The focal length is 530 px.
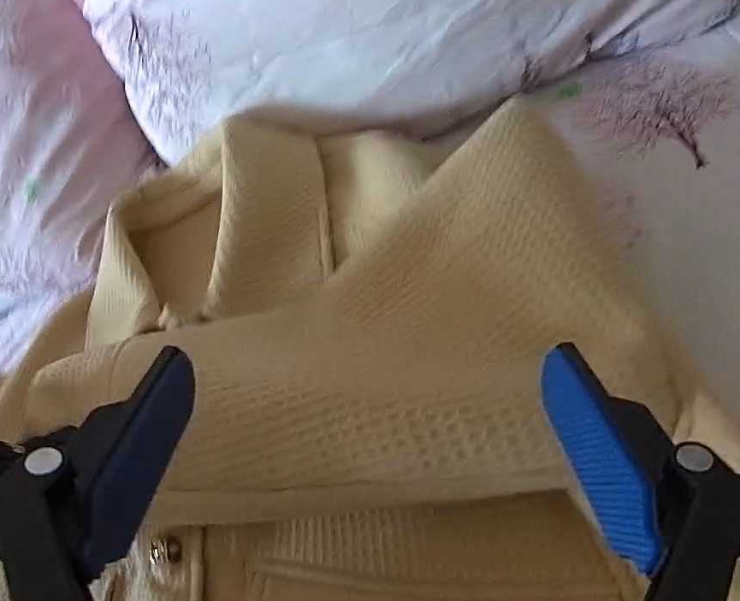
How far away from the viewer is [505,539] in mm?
183

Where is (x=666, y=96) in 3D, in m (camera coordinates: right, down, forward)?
(0.210, -0.137, 0.310)

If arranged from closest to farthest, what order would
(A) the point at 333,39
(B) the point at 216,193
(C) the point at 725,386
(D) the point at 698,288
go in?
(C) the point at 725,386 < (D) the point at 698,288 < (A) the point at 333,39 < (B) the point at 216,193

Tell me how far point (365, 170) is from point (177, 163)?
0.20 metres

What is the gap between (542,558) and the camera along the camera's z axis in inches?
6.81

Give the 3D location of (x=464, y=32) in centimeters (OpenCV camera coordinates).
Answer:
(6.1, -17.0, 30.6)

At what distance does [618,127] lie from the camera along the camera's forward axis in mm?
315

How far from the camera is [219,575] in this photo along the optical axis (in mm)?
214

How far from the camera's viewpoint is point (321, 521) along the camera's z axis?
217 mm

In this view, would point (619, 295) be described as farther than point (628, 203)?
No

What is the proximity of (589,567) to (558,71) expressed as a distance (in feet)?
1.08

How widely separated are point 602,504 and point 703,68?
1.197ft

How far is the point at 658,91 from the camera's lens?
0.32 meters

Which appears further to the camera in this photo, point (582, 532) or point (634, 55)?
point (634, 55)

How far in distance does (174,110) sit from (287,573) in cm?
35.4

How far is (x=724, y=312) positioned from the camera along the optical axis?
0.21 metres

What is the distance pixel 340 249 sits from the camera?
1.049 feet

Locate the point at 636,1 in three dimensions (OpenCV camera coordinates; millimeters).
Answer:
(190, -203, 294)

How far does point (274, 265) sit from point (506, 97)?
0.679 ft

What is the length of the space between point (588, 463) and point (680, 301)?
0.578ft

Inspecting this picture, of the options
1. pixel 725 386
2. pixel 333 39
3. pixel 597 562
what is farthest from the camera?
pixel 333 39

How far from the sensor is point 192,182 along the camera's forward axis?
42.1 centimetres
